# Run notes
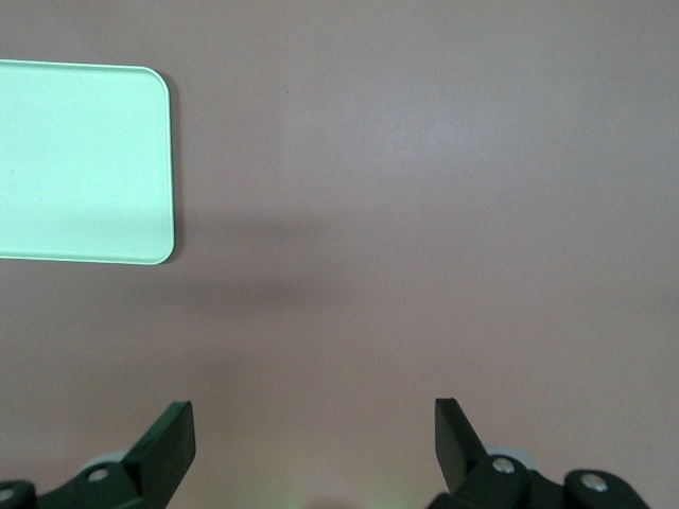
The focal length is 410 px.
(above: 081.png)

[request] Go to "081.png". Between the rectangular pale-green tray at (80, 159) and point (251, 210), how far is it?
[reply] About 24.6 cm.
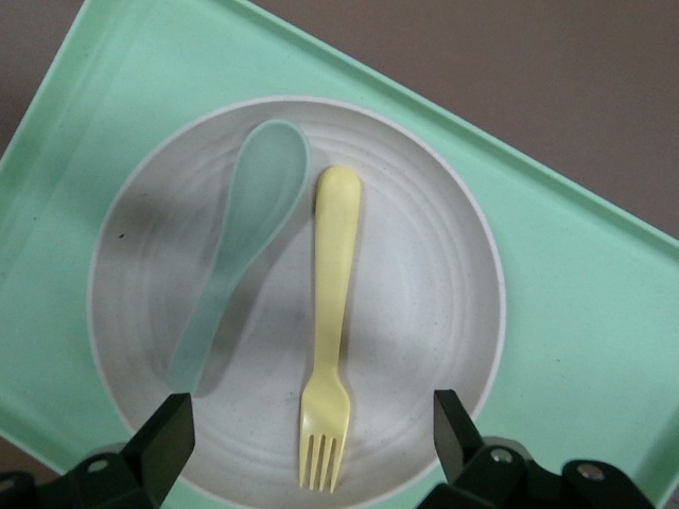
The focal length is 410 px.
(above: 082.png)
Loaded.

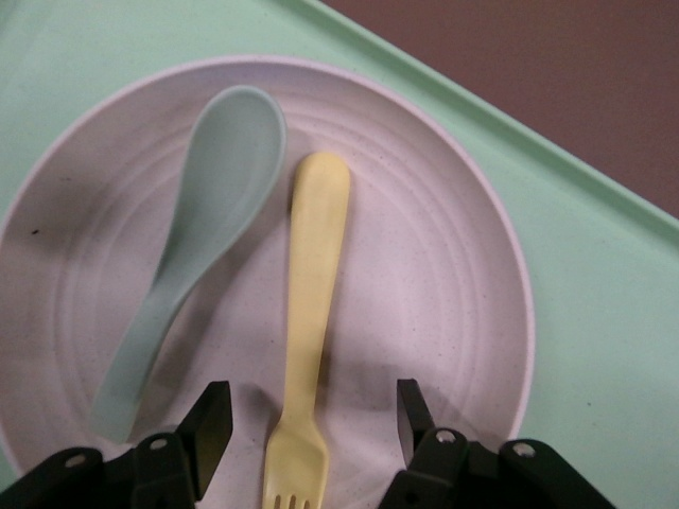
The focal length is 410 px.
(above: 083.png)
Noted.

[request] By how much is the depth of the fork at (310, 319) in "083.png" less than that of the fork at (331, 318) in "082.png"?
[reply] 4.9 cm.
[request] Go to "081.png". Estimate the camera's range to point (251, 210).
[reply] About 57.4 cm.
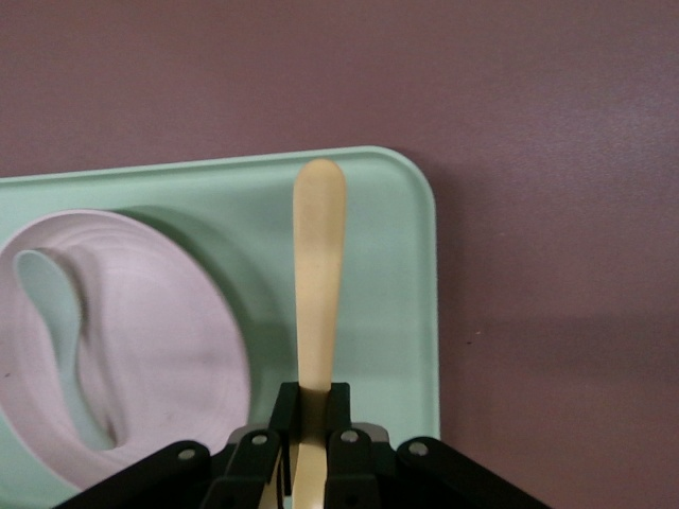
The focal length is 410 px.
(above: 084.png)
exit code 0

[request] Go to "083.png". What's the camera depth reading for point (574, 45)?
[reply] About 16.9 cm.
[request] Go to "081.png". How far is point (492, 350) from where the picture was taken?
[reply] About 61.3 cm.
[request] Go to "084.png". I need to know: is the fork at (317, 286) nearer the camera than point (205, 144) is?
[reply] Yes.
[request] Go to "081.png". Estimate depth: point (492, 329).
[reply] About 60.6 cm.
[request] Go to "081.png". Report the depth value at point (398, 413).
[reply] About 63.7 cm.
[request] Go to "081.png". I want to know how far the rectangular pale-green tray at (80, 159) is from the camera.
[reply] About 56.1 cm.
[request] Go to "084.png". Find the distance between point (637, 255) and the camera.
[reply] About 19.6 cm.
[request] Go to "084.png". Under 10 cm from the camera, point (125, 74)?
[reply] No.
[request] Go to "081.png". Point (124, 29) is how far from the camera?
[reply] About 52.7 cm.
